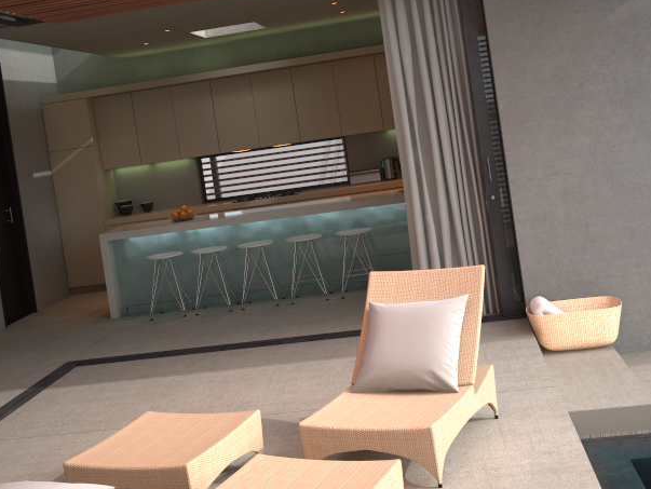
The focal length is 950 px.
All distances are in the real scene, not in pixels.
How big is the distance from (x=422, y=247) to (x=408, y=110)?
1126 millimetres

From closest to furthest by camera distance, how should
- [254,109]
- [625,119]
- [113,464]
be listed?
[113,464], [625,119], [254,109]

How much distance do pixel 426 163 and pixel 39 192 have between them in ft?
19.0

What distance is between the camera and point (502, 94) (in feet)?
23.7

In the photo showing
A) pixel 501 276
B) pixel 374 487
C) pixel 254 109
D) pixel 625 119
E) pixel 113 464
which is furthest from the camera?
pixel 254 109

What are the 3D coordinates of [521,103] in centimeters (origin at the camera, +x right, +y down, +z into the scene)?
(149, -107, 722)

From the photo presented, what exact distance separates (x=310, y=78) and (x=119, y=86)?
7.94 ft

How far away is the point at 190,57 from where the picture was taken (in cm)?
1229

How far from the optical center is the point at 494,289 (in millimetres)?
7789

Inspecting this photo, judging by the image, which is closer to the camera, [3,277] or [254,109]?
[3,277]

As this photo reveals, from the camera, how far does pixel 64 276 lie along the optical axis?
12.2m

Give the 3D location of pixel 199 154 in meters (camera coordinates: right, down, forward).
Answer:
(-1.61, -1.14, 12.07)

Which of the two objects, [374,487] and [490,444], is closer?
[374,487]

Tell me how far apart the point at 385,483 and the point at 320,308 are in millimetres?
5164

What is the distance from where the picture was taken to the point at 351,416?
4847 mm

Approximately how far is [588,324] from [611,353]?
0.81 ft

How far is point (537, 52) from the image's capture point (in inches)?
281

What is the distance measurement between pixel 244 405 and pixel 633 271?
3118 millimetres

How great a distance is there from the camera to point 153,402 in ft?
21.9

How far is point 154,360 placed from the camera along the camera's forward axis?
26.1ft

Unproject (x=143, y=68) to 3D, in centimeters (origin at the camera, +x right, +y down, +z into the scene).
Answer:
(-241, -232, 1238)

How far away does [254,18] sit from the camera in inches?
399

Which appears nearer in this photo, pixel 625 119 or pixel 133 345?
pixel 625 119
